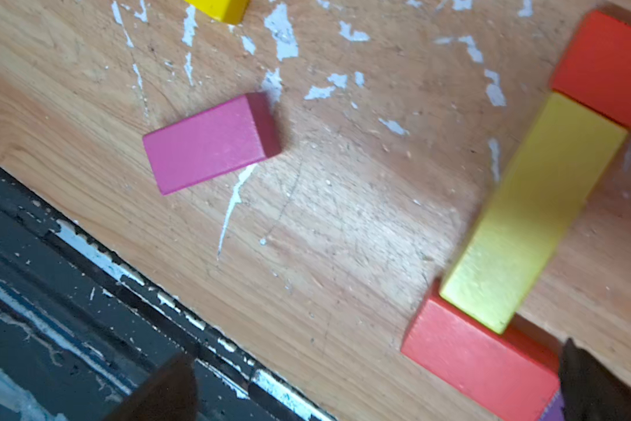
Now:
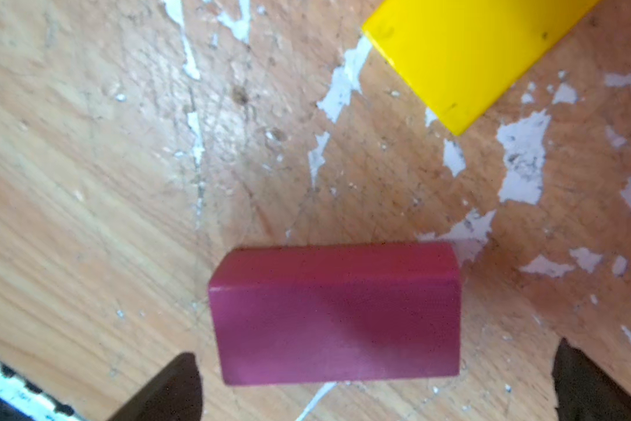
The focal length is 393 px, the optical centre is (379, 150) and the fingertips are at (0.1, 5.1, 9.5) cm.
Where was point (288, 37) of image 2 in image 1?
[162, 12]
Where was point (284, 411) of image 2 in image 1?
[213, 231]
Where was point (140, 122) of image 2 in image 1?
[116, 76]
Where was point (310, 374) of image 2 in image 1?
[194, 174]
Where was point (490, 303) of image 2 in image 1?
[297, 125]
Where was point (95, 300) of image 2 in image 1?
[114, 179]
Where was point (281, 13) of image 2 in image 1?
[157, 2]
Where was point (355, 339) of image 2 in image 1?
[208, 147]
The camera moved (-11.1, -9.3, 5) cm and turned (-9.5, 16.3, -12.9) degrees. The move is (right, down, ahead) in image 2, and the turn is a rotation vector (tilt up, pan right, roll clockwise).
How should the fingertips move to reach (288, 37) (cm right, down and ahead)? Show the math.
In image 1: (162, 12)
Lens distortion: small
Without the rotation = (162, 12) rotated by (9.5, -16.3, 12.9) degrees = (12, -190)
Disparity in x = 12 − 288 = -276 px
Pixels from centre = 12 − 379 = -367 px
Depth = (focal length × move right − pixels from centre × move ahead) ÷ disparity = (393 × (-11.1) − (-367) × 5) ÷ (-276) = (-4362.3 − (-1835)) ÷ (-276) = -2527.3 ÷ (-276) = 9.2 cm
Right of the camera ≈ -2.1 cm
Down from the camera ≈ -2.4 cm
From the fingertips = (right, down, depth) − fingertips = (-2.1, -2.4, 9.2) − (0.1, 5.1, 9.5) = (-2.2, -7.5, -0.3) cm
Between the fingers? no
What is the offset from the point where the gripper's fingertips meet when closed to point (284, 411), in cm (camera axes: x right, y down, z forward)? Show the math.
In image 1: (213, 231)
Lens distortion: small
Without the rotation = (213, 231) rotated by (9.5, -16.3, 12.9) degrees = (53, 114)
Disparity in y = 114 − 411 = -297 px
Pixels from centre = 114 − 150 = -36 px
Depth = (focal length × move down − pixels from centre × move ahead) ÷ disparity = (393 × (-9.3) − (-36) × 5) ÷ (-297) = (-3654.9 − (-180)) ÷ (-297) = -3474.9 ÷ (-297) = 11.7 cm
Right of the camera ≈ -2.8 cm
Down from the camera ≈ 7.3 cm
From the fingertips = (right, down, depth) − fingertips = (-2.8, 7.3, 11.7) − (0.1, 5.1, 9.5) = (-2.9, 2.2, 2.2) cm
Between the fingers? no
